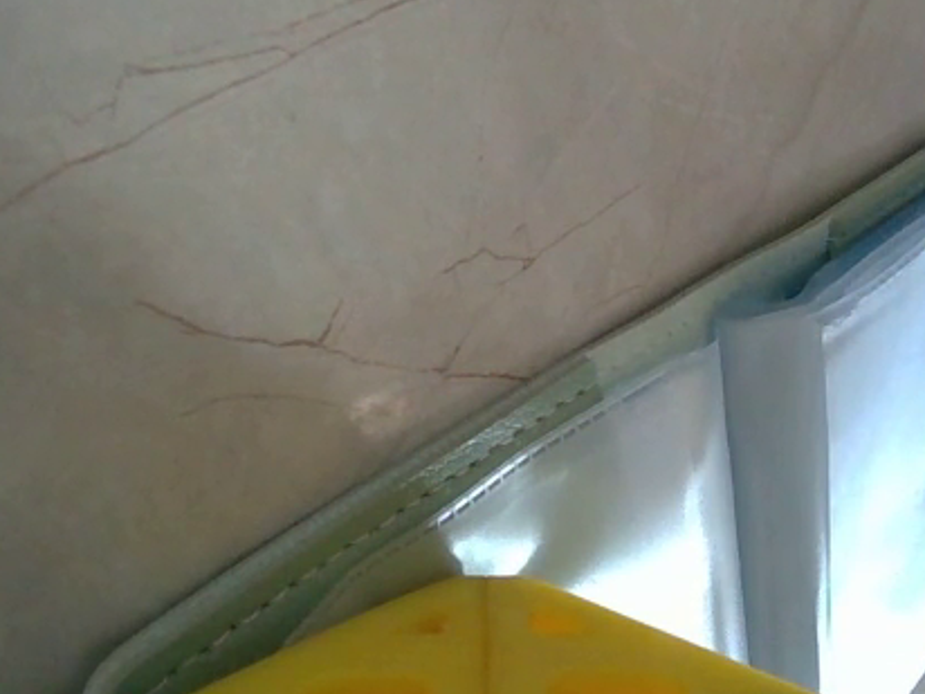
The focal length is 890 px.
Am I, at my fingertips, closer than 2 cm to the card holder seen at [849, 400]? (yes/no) No
